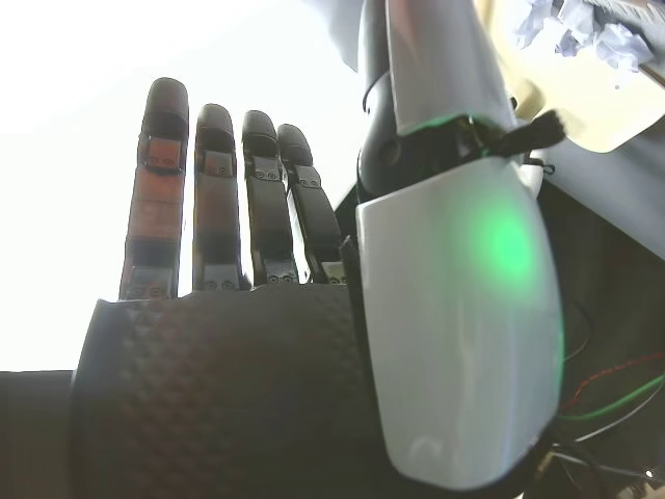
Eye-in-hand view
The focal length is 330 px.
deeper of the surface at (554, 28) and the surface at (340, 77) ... surface at (340, 77)
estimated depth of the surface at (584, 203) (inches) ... 23.5
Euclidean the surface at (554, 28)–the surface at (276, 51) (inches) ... 12.3
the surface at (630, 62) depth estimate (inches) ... 8.2
